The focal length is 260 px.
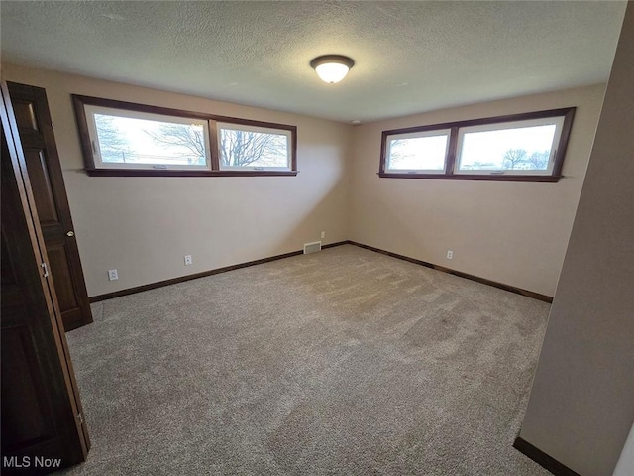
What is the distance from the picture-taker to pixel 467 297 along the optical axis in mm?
3066

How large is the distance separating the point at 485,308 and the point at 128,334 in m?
3.58

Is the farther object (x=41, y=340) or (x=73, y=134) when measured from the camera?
(x=73, y=134)

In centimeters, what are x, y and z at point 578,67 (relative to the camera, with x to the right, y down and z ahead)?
(214, -139, 210)

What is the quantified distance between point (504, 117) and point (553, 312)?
282 cm

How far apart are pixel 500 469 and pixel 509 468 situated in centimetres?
5

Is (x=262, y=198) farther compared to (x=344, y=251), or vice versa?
(x=344, y=251)

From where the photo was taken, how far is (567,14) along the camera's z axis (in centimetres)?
142

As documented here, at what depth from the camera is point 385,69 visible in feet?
7.29

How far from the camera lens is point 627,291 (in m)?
1.01

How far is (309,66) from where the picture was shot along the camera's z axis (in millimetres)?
2182

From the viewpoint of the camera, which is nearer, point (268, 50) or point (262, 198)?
point (268, 50)

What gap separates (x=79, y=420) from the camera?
1.28 meters

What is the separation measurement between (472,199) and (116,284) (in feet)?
15.0

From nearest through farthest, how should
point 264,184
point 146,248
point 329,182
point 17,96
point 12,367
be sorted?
point 12,367
point 17,96
point 146,248
point 264,184
point 329,182

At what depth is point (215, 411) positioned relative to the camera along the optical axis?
1574 mm

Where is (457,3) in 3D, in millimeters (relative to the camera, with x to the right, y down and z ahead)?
(746, -1247, 1364)

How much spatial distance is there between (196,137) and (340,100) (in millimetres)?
1872

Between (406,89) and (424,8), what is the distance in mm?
1405

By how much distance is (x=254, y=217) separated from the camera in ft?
13.0

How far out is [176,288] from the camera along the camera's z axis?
3.24 metres

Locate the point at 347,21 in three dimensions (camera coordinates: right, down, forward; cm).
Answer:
(18, -130, 153)

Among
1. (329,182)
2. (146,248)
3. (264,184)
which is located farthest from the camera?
(329,182)
